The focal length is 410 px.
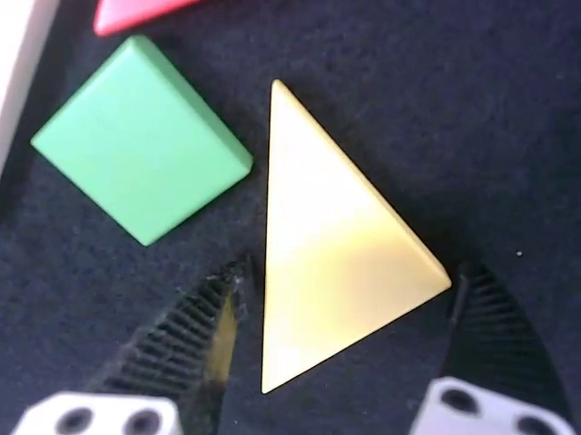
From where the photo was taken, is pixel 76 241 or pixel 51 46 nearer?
pixel 51 46

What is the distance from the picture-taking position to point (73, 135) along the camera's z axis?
0.09 metres

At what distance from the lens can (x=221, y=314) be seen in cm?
9.9

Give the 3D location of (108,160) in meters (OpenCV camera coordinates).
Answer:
(-0.040, -0.011, 0.094)

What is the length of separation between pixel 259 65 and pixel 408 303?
0.07 m

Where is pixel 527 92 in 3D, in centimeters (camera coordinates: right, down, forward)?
(5.3, -2.6, 9.0)

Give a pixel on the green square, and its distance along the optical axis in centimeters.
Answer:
(137, 141), 9.1 centimeters

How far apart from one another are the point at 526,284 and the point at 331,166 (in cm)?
6.6

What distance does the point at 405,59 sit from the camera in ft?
0.29

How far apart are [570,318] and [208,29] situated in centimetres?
12.5

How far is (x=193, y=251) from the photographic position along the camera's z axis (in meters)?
0.12

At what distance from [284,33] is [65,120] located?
0.05 metres

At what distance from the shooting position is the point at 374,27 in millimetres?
86

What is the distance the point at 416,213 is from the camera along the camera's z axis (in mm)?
106

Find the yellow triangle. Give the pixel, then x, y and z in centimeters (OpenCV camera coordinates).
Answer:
[337,263], at (1.4, 1.4, 11.0)

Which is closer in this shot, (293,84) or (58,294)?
(293,84)

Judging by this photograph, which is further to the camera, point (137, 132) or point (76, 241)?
point (76, 241)

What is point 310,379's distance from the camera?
13.9 centimetres

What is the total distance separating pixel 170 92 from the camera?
0.09m
